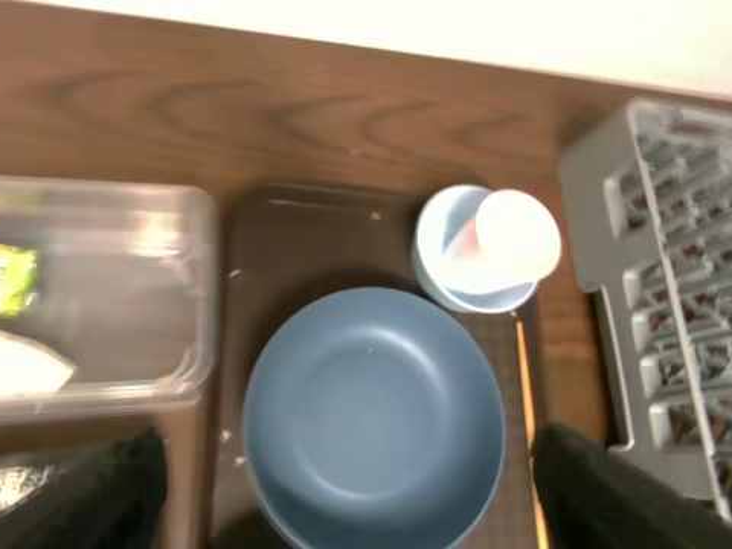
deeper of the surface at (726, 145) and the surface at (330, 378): surface at (726, 145)
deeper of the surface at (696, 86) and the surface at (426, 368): surface at (696, 86)
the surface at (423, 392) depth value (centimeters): 43.2
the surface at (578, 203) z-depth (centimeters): 52.2
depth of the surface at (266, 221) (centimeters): 44.2
